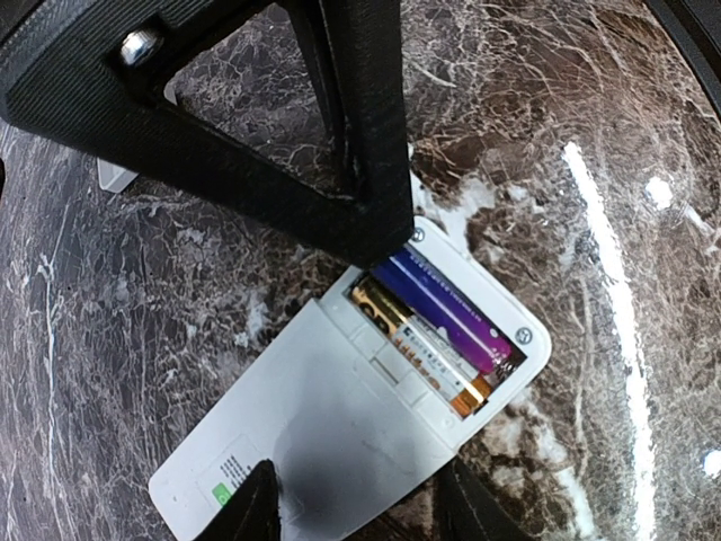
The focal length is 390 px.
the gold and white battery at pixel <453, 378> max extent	4.3 cm
